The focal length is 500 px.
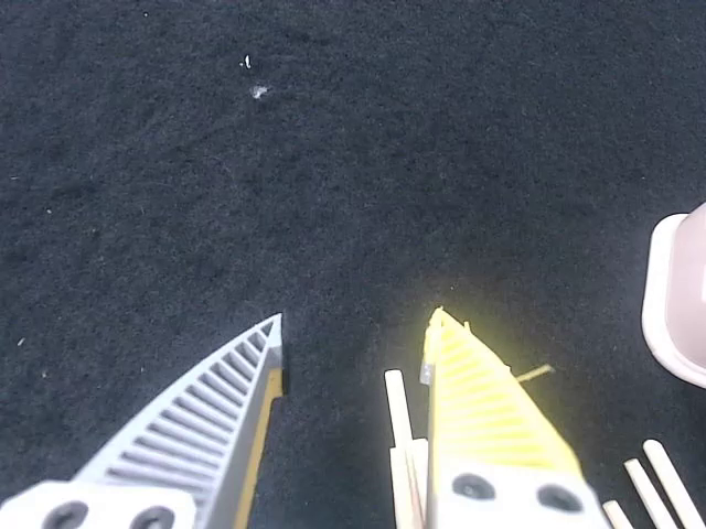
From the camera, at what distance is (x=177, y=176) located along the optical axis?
7.76 inches

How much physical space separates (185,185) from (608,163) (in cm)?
18.5

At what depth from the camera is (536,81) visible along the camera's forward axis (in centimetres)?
24.3

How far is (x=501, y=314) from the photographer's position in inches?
7.51

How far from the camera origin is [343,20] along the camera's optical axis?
24.4 cm

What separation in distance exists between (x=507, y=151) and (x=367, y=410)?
0.131 m

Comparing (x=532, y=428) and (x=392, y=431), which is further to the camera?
(x=392, y=431)

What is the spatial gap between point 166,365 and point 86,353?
0.026 meters

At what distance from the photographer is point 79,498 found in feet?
0.233

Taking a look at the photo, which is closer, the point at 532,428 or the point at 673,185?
the point at 532,428

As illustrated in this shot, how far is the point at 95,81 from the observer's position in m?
0.211

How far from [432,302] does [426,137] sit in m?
0.078

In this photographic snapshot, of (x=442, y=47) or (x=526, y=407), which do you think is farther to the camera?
(x=442, y=47)

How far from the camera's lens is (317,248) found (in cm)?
19.2

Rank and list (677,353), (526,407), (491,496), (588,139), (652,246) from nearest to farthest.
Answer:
1. (491,496)
2. (526,407)
3. (677,353)
4. (652,246)
5. (588,139)

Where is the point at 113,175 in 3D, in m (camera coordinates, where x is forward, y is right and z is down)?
(0.194, -0.093, -0.034)

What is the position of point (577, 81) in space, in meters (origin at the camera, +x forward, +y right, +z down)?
(0.246, 0.111, -0.090)

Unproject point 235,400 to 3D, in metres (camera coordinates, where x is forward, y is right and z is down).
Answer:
(0.100, -0.023, 0.027)

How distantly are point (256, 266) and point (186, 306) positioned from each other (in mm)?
28

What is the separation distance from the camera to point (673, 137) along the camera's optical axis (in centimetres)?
23.9

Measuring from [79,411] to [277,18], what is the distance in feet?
0.623

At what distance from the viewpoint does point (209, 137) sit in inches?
8.14

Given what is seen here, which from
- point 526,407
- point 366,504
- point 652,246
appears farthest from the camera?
point 652,246
